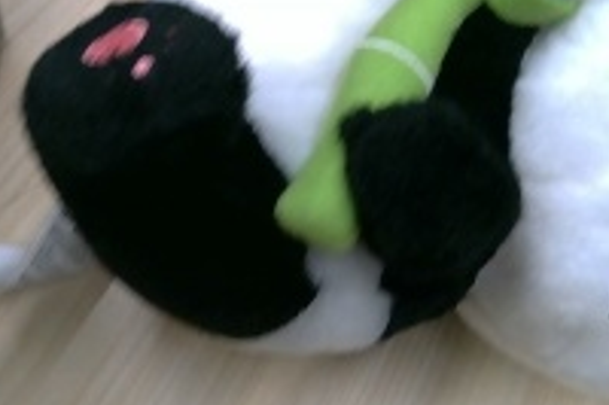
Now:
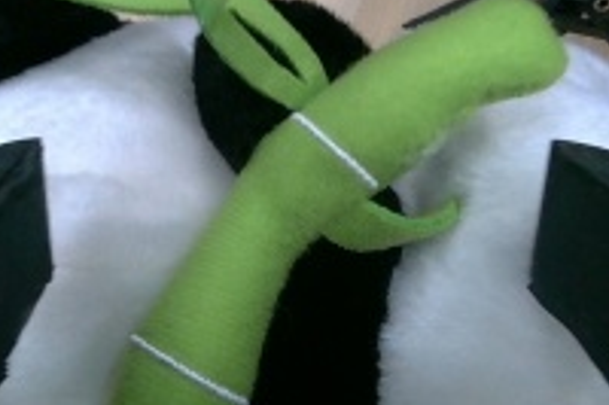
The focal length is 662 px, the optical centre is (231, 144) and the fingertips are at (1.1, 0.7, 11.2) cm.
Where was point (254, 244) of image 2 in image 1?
out of view
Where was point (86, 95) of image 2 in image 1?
out of view
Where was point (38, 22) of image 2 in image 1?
out of view
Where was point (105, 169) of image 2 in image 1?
out of view
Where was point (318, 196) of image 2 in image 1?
out of view
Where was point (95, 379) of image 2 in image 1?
[330, 75]
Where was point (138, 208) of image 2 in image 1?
out of view
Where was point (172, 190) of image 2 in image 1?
out of view
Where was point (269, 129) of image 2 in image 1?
out of view
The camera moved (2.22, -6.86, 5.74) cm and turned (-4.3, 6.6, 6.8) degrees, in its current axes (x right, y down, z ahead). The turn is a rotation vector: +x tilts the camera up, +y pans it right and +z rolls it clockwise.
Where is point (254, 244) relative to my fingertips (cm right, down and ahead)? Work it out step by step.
Same point in image 1: out of view, so can't triangulate
Depth by eye: about 10.7 cm
Right of the camera = (x - centre x) * depth / focal length = (254 - 231) * 10.7 / 662 = 0.4 cm
Down from the camera = (y - centre y) * depth / focal length = (244 - 144) * 10.7 / 662 = 1.6 cm
From the fingertips = (right, down, depth) - fingertips = (0.4, 1.6, 10.7) - (1.1, 0.7, 11.2) = (-0.7, 0.9, -0.5) cm
Would the fingertips close on that exact spot? yes
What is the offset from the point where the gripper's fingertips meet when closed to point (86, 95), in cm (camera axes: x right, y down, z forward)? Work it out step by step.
Same point in image 1: out of view, so can't triangulate
Depth by eye: about 12.8 cm
Right of the camera = (x - centre x) * depth / focal length = (86 - 231) * 12.8 / 662 = -2.8 cm
Down from the camera = (y - centre y) * depth / focal length = (95 - 144) * 12.8 / 662 = -0.9 cm
From the fingertips = (right, down, depth) - fingertips = (-2.8, -0.9, 12.8) - (1.1, 0.7, 11.2) = (-3.9, -1.6, 1.6) cm
Would the fingertips close on that exact spot? no
